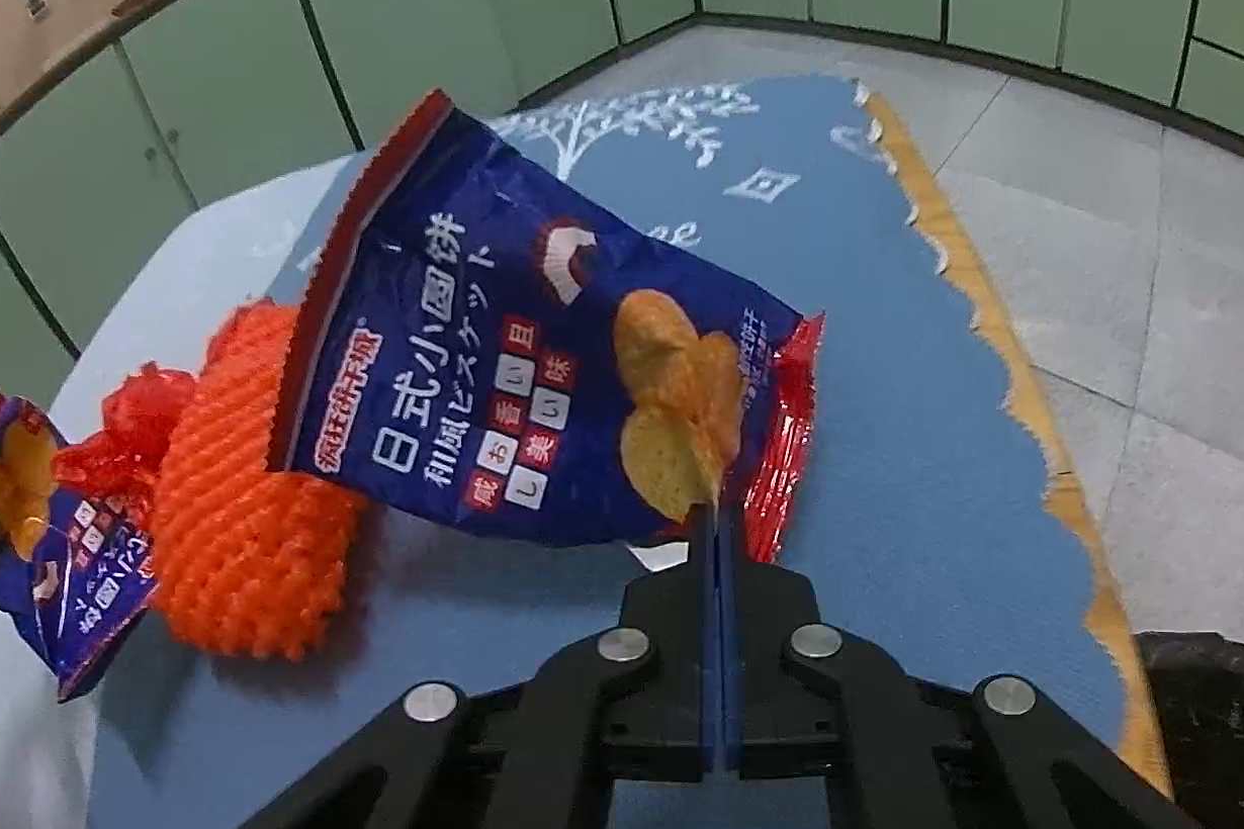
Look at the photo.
the blue snack bag near <508, 363> measured width (centimeters) = 7.4
viewer distance to the blue snack bag near <508, 363> (centimeters) = 12.6
